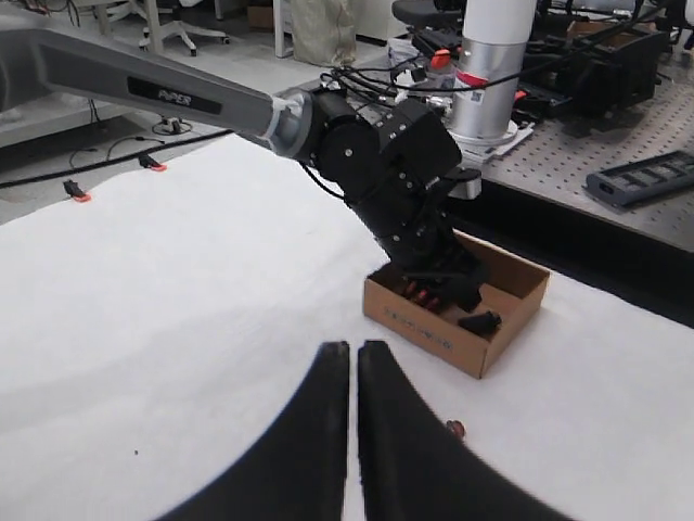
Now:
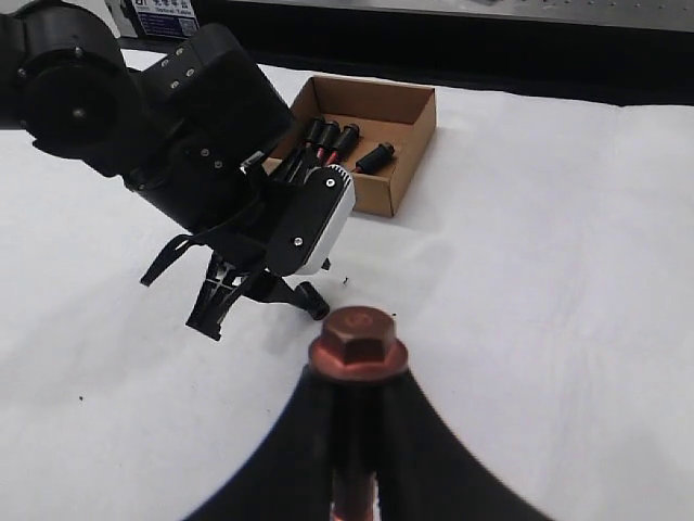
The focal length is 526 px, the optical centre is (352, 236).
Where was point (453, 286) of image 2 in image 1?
[528, 474]
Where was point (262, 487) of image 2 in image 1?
on the gripper
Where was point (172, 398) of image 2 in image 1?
hidden
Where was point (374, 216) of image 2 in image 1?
[463, 373]
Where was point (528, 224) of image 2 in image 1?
[619, 436]
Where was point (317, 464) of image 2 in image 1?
on the gripper
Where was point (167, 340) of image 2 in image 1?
[231, 422]
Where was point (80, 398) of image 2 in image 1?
[134, 451]
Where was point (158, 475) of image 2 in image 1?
out of view
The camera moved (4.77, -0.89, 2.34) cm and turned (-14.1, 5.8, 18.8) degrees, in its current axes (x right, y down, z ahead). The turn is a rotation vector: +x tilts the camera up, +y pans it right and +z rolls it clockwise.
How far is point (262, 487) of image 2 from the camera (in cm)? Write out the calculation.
In image 1: it moves with the camera, so can't triangulate
Depth ≈ 6.7 cm
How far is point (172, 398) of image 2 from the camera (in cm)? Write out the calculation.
In image 1: hidden, so can't triangulate
Depth ≈ 43.5 cm
